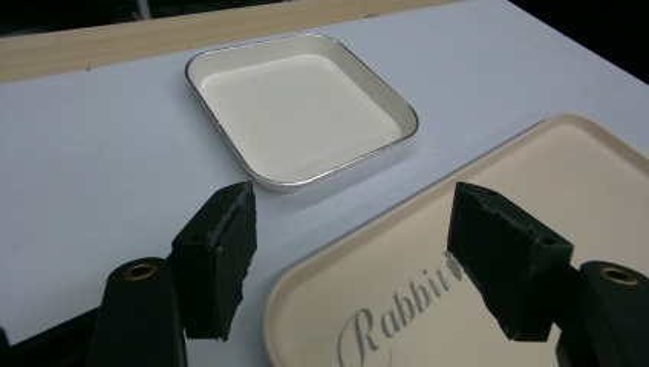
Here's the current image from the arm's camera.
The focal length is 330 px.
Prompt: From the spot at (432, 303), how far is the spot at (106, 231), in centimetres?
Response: 19.8

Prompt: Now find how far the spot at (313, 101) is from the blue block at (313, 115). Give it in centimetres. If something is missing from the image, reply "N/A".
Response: N/A

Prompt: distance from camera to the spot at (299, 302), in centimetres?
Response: 18.3

